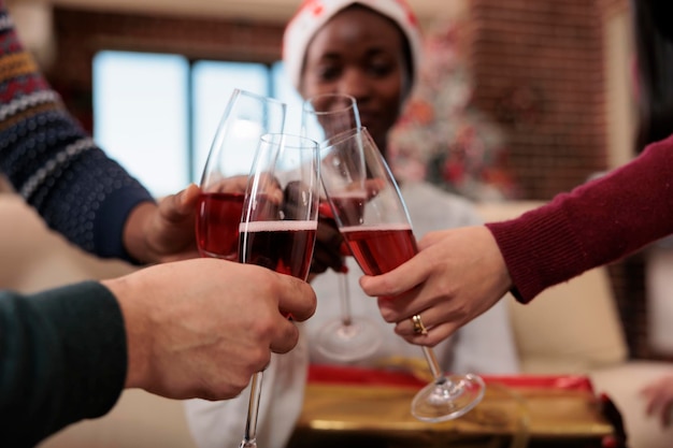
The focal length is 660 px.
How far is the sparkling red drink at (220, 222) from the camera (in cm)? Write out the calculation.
Opposite edges: (219, 192), (219, 258)
Physical span: about 7.2 cm
Span in the image = 258 - 192 = 66 px
Distance from the camera = focal length * physical span / span in the image = 660 * 7.2 / 66 = 72.0 cm
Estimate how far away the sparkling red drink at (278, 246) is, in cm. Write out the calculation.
Opposite edges: (239, 250), (313, 250)
Physical span: about 6.9 cm
Span in the image = 313 - 239 = 74 px
Distance from the camera = focal length * physical span / span in the image = 660 * 6.9 / 74 = 61.5 cm
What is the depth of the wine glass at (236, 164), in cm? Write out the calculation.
Opposite edges: (261, 96), (204, 256)
Physical span: about 19.1 cm
Span in the image = sqrt((261 - 204)^2 + (256 - 96)^2) = 170 px
Distance from the camera = focal length * physical span / span in the image = 660 * 19.1 / 170 = 74.2 cm
